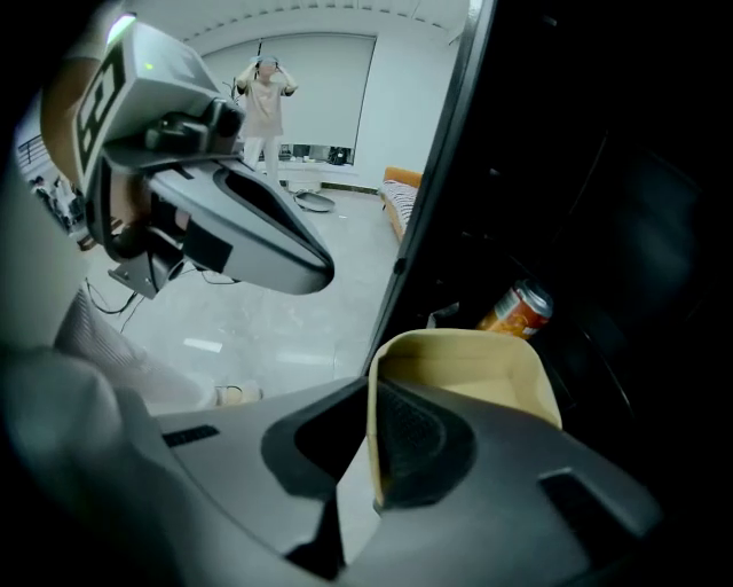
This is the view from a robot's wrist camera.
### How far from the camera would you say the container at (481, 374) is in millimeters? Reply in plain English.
The distance between the lens and the container at (481, 374) is 140mm.

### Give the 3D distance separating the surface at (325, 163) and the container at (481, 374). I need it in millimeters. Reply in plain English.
The surface at (325, 163) and the container at (481, 374) are 2977mm apart.

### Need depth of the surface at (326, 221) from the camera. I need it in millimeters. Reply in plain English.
The camera sees the surface at (326, 221) at a depth of 1525mm.

